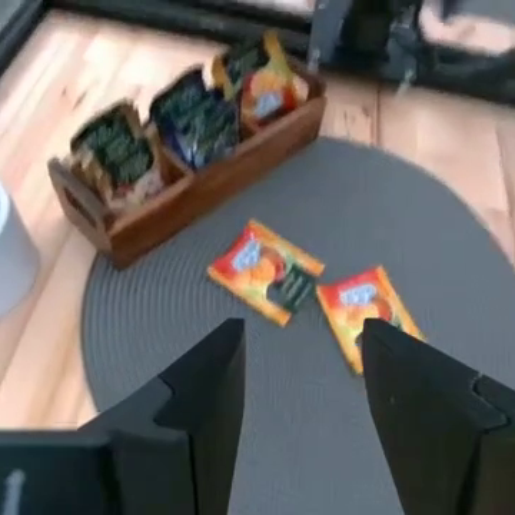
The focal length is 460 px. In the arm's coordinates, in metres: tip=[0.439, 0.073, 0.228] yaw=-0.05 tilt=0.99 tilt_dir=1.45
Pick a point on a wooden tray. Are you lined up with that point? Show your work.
Wooden tray: pixel (125, 235)
Where the gripper would land, going straight down: (240, 503)
Error right in the picture ≈ -0.093 m
Error up in the picture ≈ 0.167 m
Picture right, in the arm's axes = (cos(yaw), sin(yaw)) = (cos(-0.05), sin(-0.05)) = (0.999, -0.050)
Picture up, in the arm's axes = (-sin(yaw), cos(yaw)) = (0.050, 0.999)
Move = error right × picture right + error up × picture up = -0.093 × (0.999, -0.050) + 0.167 × (0.050, 0.999) = (-0.085, 0.171) m
New position = tip + move = (0.439, 0.073) + (-0.085, 0.171) = (0.354, 0.244) m
Length of the move = √((-0.085)² + 0.171²) = 0.191 m
Lined up (within 0.02 m)? 0.191 ≥ 0.02, so no
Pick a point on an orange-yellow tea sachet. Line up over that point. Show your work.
Orange-yellow tea sachet: pixel (265, 269)
Where the gripper would land, going straight down: (240, 503)
Error right in the picture ≈ 0.014 m
Error up in the picture ≈ 0.170 m
Picture right, in the arm's axes = (cos(yaw), sin(yaw)) = (cos(-0.05), sin(-0.05)) = (0.999, -0.050)
Picture up, in the arm's axes = (-sin(yaw), cos(yaw)) = (0.050, 0.999)
Move = error right × picture right + error up × picture up = 0.014 × (0.999, -0.050) + 0.170 × (0.050, 0.999) = (0.022, 0.169) m
New position = tip + move = (0.439, 0.073) + (0.022, 0.169) = (0.461, 0.242) m
Length of the move = √(0.022² + 0.169²) = 0.170 m
Lined up already (within 0.02 m)? 0.170 ≥ 0.02, so no
